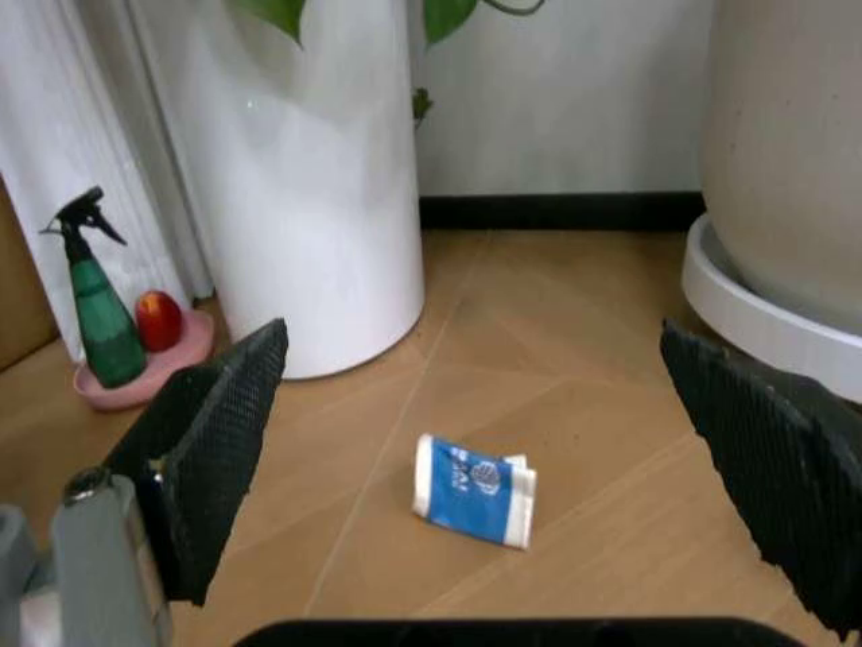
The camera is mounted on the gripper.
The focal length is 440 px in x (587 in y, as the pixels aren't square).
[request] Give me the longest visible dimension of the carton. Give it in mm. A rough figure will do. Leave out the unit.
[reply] 115
